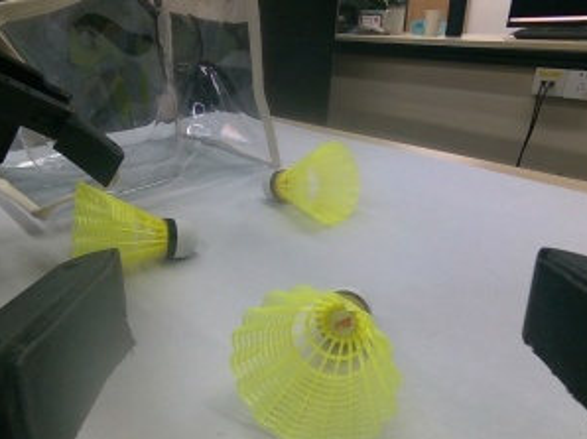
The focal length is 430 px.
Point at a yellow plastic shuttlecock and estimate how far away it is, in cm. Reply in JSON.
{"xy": [318, 376], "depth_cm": 18.8}
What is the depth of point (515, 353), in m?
0.207
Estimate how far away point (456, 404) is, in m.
0.182
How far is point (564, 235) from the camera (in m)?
0.321
